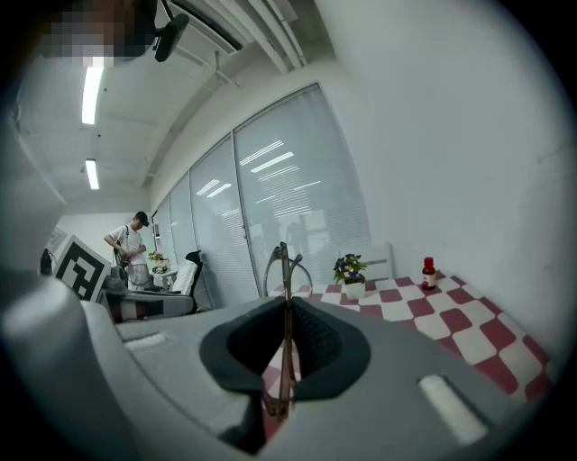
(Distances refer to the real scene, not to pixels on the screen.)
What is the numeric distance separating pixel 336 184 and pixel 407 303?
845 mm

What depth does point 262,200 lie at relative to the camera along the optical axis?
1226mm

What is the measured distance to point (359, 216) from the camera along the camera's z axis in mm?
879

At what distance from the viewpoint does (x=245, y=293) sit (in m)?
1.421

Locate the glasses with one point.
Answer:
(284, 270)

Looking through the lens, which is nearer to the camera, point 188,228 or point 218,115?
point 218,115

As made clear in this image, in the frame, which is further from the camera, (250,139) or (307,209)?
(250,139)

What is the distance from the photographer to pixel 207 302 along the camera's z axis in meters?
1.819

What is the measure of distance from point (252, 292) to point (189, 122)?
3156 mm

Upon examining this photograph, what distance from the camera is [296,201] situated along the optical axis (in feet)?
3.548

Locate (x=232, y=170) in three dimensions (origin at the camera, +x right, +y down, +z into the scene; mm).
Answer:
(-638, -669, 1375)

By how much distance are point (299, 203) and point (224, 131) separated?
1.397 metres

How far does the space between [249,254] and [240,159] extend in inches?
39.85

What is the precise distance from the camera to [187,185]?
1.858 meters

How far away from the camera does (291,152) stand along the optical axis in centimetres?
106.6

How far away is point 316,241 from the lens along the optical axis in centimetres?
103.0

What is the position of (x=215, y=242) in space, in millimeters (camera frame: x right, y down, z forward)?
(-937, 149, 1586)

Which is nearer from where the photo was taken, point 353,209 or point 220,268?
point 353,209
